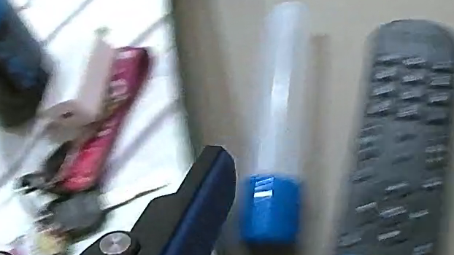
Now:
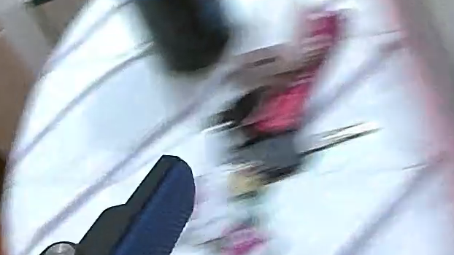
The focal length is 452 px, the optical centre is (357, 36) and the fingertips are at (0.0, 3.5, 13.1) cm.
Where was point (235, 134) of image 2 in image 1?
[46, 192]
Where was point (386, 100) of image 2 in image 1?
[180, 149]
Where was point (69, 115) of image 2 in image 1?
out of view
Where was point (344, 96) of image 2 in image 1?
[142, 146]
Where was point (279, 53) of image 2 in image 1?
[73, 108]
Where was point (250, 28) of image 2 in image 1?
[62, 76]
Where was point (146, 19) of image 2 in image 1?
out of view
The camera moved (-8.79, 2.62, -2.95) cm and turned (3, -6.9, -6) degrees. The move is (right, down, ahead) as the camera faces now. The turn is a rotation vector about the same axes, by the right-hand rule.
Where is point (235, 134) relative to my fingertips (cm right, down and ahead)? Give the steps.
In image 1: (46, 192)
Lens distortion: too large to triangulate
Estimated depth ≈ 24.0 cm
Right of the camera ≈ -6.8 cm
Down from the camera ≈ 5.4 cm
From the fingertips = (right, down, depth) - fingertips = (-6.8, 5.4, 24.0) - (0.0, 3.5, 13.1) = (-6.8, 1.9, 10.9) cm
Between the fingers? no
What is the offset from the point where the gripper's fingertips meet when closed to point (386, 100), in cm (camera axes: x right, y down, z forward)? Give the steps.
In image 1: (180, 149)
Lens distortion: too large to triangulate
Estimated depth ≈ 25.6 cm
Right of the camera = (x - centre x) × depth / focal length = (386 - 357) × 25.6 / 452 = 1.6 cm
Down from the camera = (y - centre y) × depth / focal length = (100 - 36) × 25.6 / 452 = 3.6 cm
From the fingertips = (right, down, depth) - fingertips = (1.6, 3.6, 25.6) - (0.0, 3.5, 13.1) = (1.6, 0.1, 12.5) cm
Between the fingers? no
